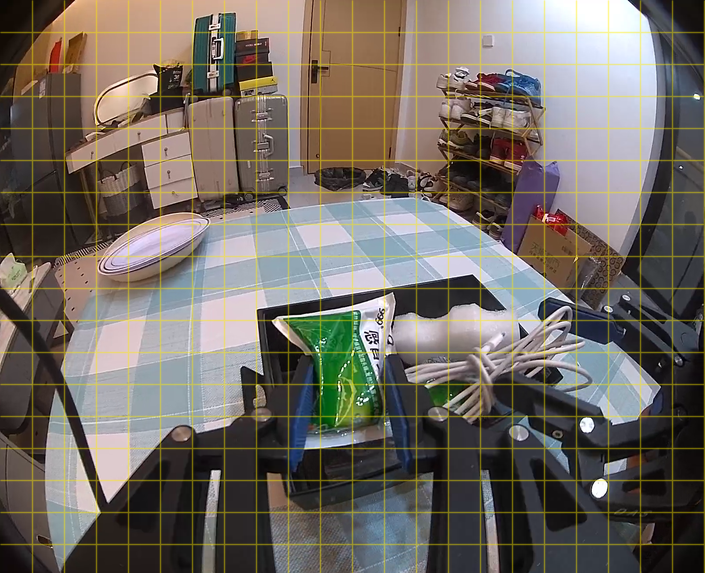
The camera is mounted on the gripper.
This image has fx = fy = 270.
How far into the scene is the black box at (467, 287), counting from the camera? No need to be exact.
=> 215 millimetres
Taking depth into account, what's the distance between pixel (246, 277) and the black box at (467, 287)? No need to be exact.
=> 252 millimetres
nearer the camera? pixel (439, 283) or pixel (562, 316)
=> Pixel (562, 316)
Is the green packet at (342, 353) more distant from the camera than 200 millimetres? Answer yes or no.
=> No
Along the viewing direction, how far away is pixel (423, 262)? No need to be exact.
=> 367 millimetres
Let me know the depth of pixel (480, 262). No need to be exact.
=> 380 millimetres
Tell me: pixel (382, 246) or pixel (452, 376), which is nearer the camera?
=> Pixel (452, 376)
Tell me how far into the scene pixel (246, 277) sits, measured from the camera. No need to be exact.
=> 319 millimetres
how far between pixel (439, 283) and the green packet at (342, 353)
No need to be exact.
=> 118 millimetres
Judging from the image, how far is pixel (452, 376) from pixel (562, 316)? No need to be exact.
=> 74 millimetres
